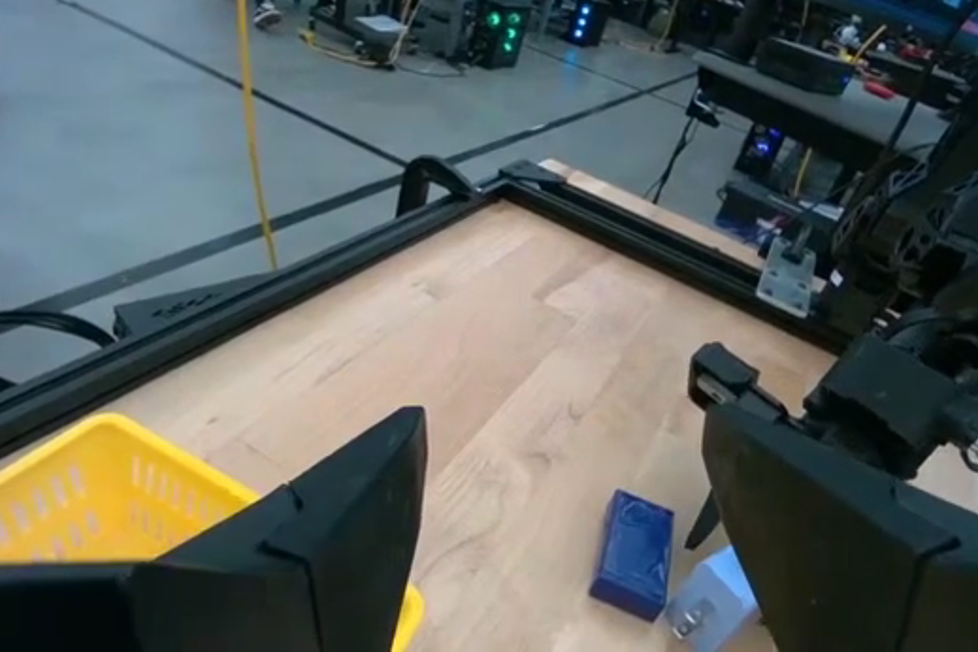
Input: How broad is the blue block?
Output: 35 millimeters
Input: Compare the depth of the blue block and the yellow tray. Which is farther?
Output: The blue block
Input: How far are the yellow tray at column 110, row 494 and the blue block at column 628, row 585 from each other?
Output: 232 millimeters
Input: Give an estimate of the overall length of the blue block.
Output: 58 millimeters
